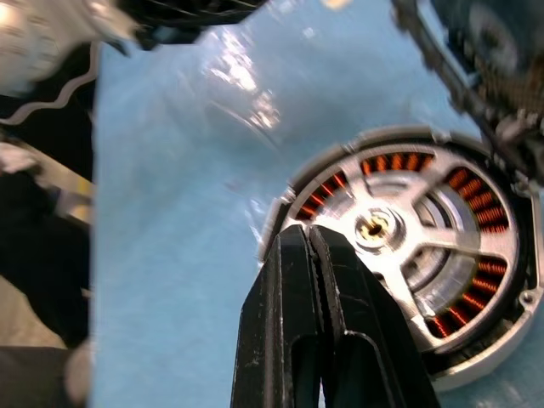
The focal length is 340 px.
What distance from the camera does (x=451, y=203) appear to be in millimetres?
106

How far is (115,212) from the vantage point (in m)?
0.273

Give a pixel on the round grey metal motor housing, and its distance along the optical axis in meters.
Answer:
[497, 353], 0.085 meters

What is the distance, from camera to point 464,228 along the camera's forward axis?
0.101 m

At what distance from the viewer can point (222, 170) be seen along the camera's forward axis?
22.6cm

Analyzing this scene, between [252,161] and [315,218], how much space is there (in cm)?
9.8

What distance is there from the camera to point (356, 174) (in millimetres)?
128

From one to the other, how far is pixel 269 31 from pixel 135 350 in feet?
0.893

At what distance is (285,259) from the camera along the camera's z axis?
0.245ft

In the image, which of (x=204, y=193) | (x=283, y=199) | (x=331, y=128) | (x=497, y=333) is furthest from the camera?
(x=204, y=193)

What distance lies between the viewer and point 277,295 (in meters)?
0.065

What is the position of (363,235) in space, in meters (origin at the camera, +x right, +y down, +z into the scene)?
(0.032, 0.010, 0.114)

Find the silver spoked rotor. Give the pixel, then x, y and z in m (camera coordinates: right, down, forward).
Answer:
[400,241], at (0.043, 0.012, 0.107)

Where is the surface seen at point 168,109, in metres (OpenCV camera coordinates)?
(-0.095, -0.092, 0.318)

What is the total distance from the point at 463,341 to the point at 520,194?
0.151ft

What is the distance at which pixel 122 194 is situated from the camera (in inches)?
11.11

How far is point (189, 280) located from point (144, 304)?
0.116 ft

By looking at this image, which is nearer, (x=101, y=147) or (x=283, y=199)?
(x=283, y=199)
